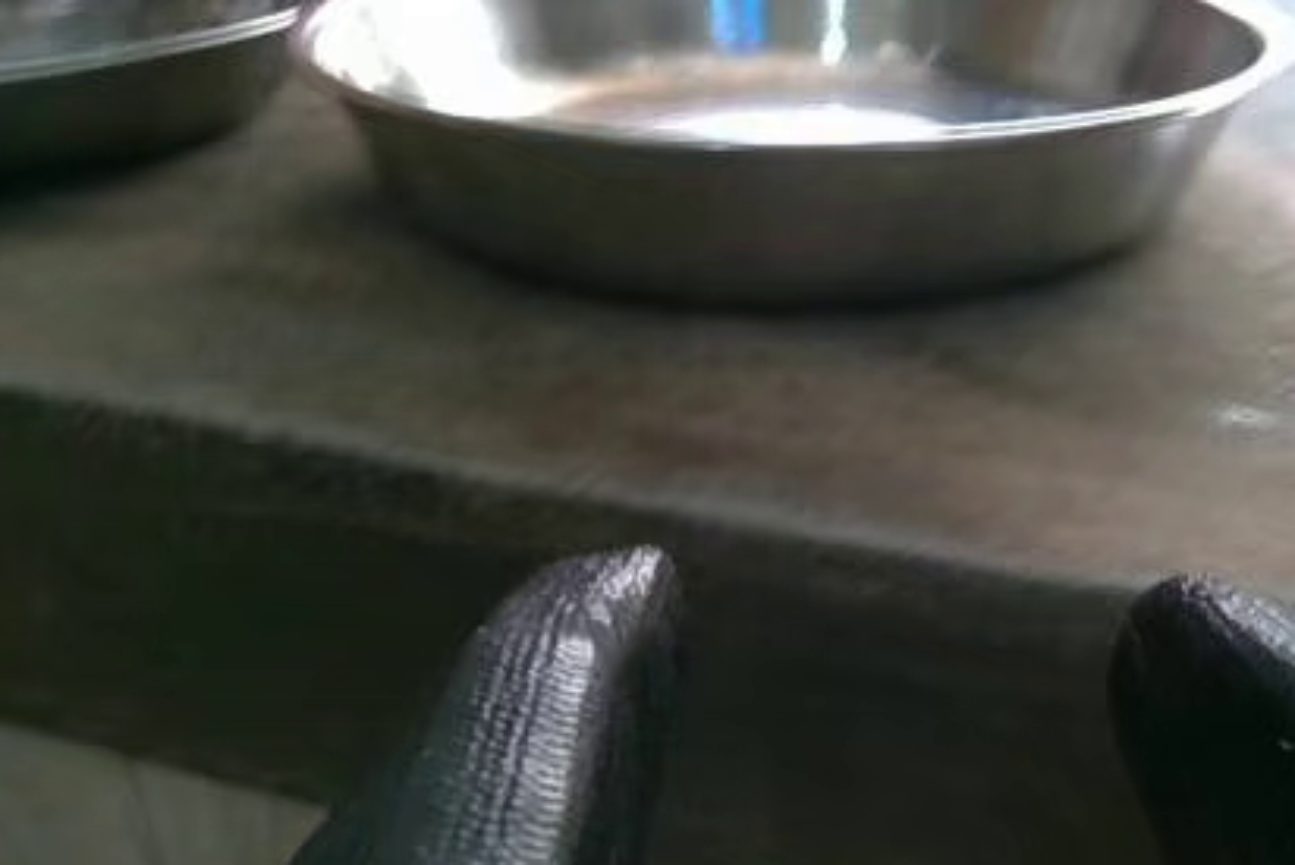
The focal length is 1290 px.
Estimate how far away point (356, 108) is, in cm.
20.0
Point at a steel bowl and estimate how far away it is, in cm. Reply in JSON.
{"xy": [649, 165], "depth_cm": 18.1}
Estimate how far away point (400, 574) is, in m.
0.179
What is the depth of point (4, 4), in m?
0.252
